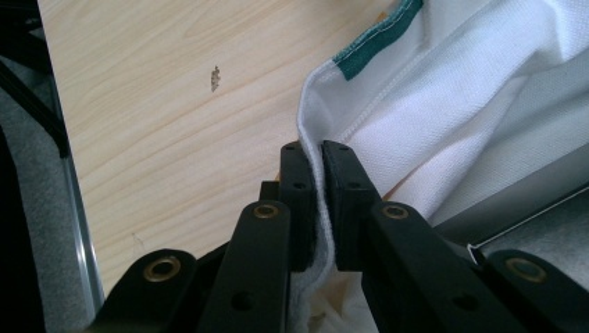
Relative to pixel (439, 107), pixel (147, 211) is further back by 2.5 in.
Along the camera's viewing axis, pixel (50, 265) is 36.2 in out.
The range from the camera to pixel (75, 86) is 8.3 in.
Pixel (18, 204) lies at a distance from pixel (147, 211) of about 44.0 in.
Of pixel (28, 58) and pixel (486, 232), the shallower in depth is pixel (486, 232).
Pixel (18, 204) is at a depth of 37.6 in.
